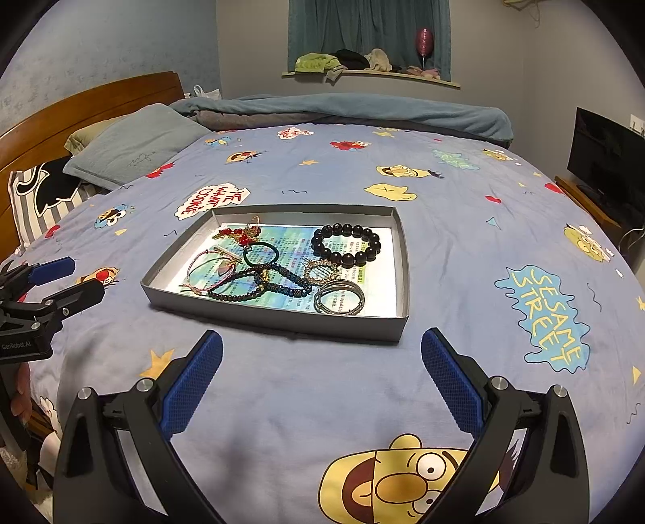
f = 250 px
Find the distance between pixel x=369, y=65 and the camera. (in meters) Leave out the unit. 1.714
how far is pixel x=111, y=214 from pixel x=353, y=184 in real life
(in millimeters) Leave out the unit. 626
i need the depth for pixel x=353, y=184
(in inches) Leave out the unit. 19.0
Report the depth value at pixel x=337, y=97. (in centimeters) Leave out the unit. 100.0
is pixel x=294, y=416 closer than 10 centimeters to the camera No
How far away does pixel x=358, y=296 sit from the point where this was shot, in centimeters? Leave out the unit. 25.1
